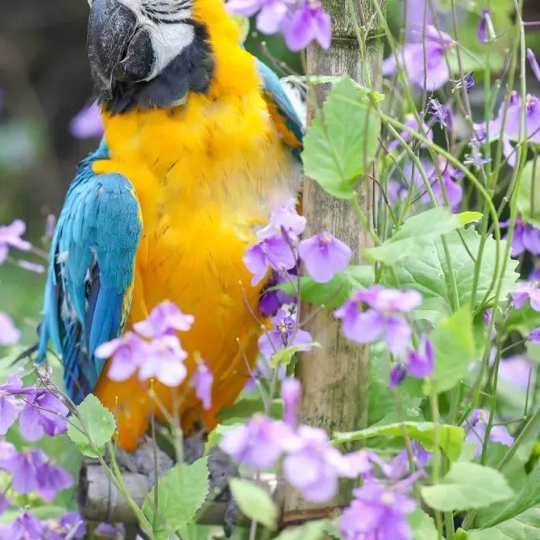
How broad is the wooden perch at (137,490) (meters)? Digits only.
0.03
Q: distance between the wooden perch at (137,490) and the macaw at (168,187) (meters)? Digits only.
0.22
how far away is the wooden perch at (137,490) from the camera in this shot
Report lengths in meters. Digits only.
1.25
